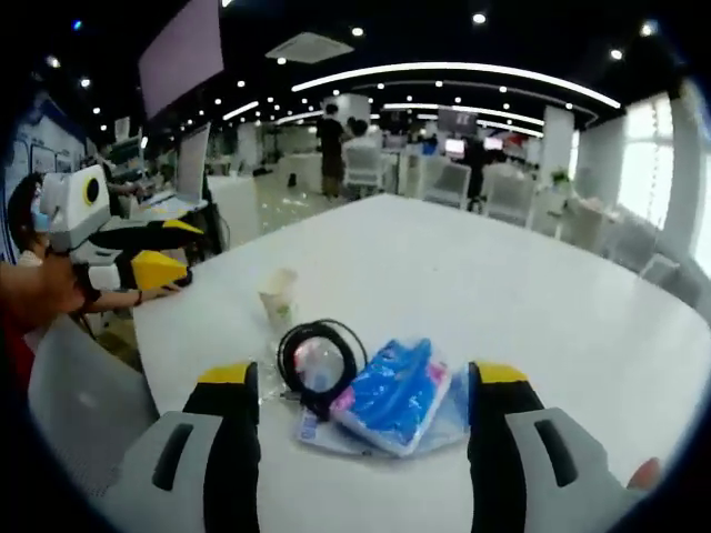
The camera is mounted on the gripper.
**Question:** Roughly how much farther back than the surface at (442, 137) is the surface at (310, 94)?
**Answer:** 5.5 ft.

**Question:** Roughly how much farther back than the surface at (332, 247) is the surface at (300, 201)?
**Answer:** 10.6 ft.

**Question:** Roughly how much farther back than the surface at (371, 295) is the surface at (439, 192)?
**Answer:** 5.8 ft.

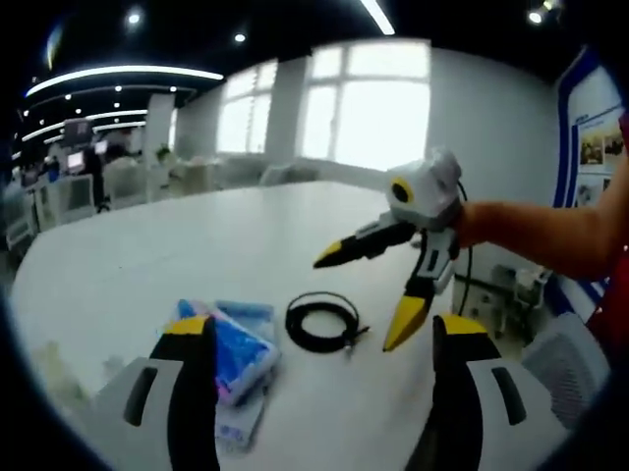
**Question:** Roughly how much farther back than the surface at (412, 201) is the surface at (397, 99)?
**Answer:** 5.7 ft.

**Question:** Roughly how much farther back than the surface at (227, 348) is the surface at (353, 101)?
**Answer:** 6.7 ft.

